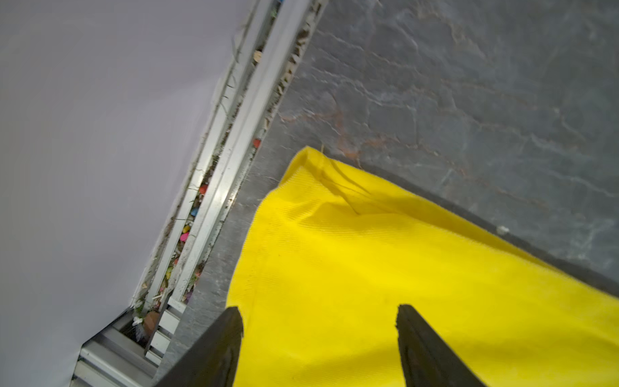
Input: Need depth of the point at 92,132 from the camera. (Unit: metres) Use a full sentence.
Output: The range from the camera to the point at 92,132 is 0.13 metres.
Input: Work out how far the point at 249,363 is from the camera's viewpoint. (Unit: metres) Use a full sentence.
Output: The distance from the camera to the point at 249,363 is 0.20 metres.
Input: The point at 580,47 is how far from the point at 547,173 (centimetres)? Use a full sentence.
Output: The direct distance between the point at 547,173 and the point at 580,47 works out to 6 centimetres.
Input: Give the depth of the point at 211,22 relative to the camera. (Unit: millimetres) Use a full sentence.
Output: The range from the camera to the point at 211,22 is 163 millimetres.
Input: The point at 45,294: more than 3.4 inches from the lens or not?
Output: yes
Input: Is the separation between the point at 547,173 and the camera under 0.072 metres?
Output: no
